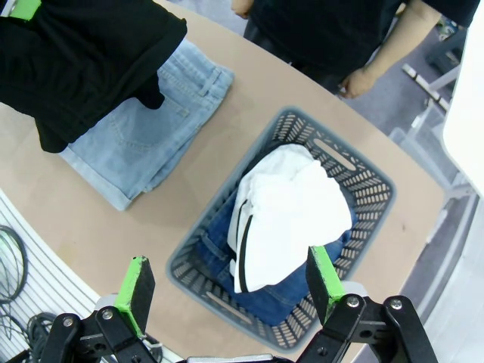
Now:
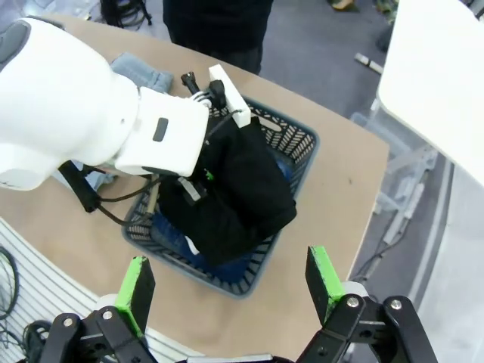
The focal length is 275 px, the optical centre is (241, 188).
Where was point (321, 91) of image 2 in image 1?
[365, 98]
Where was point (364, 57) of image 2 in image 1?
[411, 69]
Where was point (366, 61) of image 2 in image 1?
[413, 74]
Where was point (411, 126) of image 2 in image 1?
[466, 173]
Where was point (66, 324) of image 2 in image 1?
on the gripper
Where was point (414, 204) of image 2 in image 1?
[435, 230]
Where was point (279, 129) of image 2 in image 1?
[353, 169]
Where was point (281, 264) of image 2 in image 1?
hidden
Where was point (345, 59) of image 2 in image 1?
[393, 68]
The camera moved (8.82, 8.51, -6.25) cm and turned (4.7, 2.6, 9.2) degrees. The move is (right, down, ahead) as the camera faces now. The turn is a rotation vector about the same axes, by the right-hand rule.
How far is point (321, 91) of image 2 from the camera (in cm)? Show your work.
Match in image 1: (365, 98)
Lens distortion: too large to triangulate
Depth by eye: about 166.1 cm
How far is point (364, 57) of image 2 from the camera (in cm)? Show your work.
Match in image 1: (411, 69)
Lens distortion: too large to triangulate
Depth by eye: about 173.3 cm
